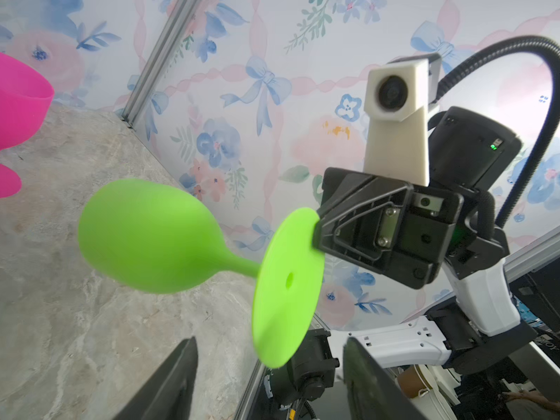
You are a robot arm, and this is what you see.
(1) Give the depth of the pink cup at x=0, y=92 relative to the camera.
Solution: ~10.4 inches
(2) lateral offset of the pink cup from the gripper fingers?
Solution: left: 11.7 inches
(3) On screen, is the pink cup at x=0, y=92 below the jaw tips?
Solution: no
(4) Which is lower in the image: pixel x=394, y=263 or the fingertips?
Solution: the fingertips
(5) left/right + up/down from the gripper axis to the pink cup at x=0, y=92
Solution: left: 11.7 inches / up: 3.4 inches
